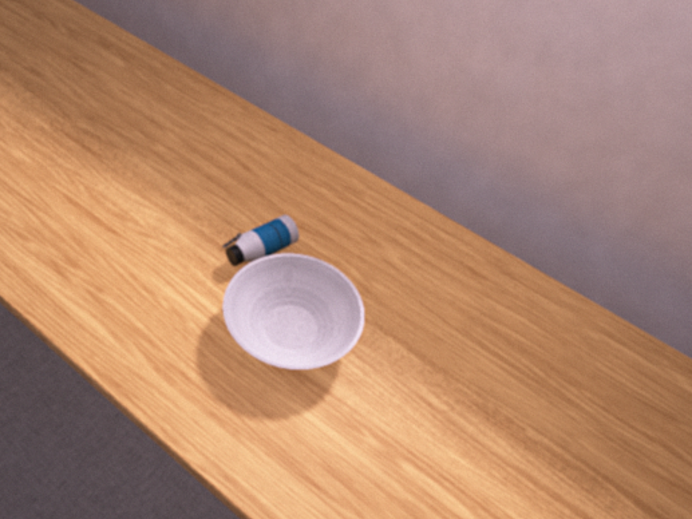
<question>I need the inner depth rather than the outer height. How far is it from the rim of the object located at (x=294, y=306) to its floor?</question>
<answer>4.8 centimeters</answer>
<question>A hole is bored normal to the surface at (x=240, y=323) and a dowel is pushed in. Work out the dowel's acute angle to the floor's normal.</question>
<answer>45°</answer>
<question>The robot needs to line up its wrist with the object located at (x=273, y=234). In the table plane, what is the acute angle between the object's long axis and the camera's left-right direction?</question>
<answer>43°</answer>
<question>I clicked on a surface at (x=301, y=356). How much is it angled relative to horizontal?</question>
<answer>41°</answer>
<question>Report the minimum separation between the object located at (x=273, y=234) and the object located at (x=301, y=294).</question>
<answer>3.0 centimeters</answer>
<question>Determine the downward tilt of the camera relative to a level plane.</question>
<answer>47°</answer>
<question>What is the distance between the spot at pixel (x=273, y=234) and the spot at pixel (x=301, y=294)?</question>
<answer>10.1 centimeters</answer>
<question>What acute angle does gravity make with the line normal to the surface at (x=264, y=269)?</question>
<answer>48°</answer>
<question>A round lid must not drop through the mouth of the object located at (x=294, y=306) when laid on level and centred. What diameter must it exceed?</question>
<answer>17.6 centimeters</answer>
